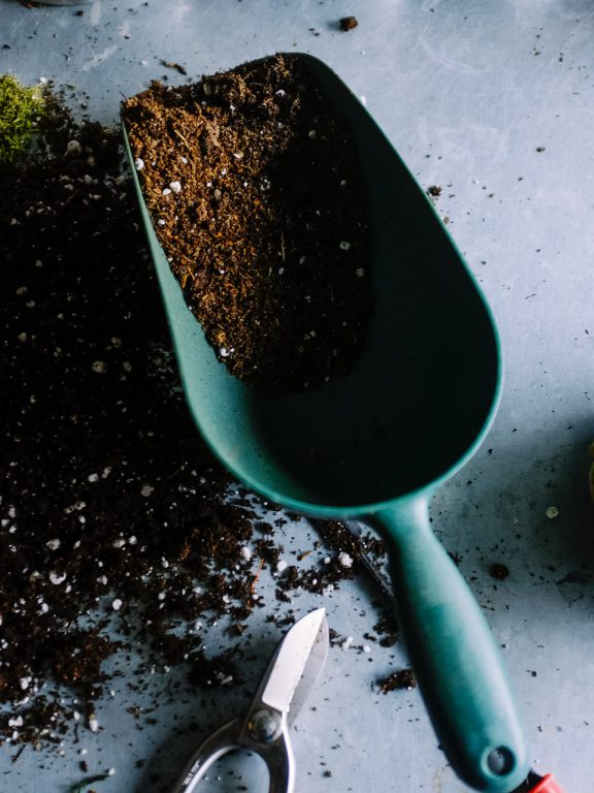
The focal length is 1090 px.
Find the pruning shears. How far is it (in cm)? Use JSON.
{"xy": [271, 709], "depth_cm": 45.1}
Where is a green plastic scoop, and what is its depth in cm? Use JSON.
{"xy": [386, 441], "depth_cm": 46.6}
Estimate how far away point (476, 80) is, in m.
0.52
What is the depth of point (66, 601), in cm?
47.4
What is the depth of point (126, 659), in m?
0.47
